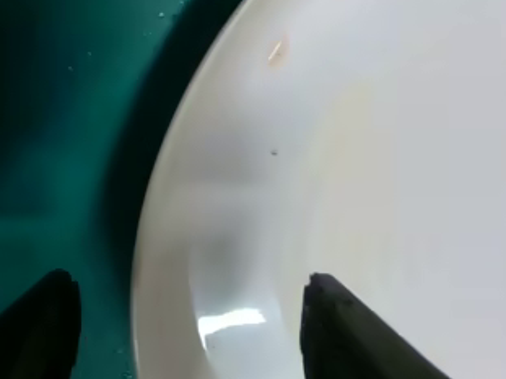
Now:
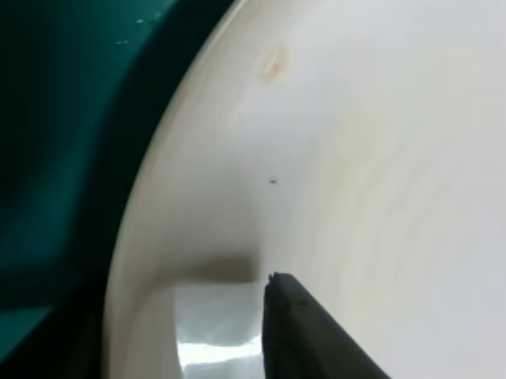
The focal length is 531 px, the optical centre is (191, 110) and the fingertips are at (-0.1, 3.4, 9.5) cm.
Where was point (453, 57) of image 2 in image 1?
[434, 46]
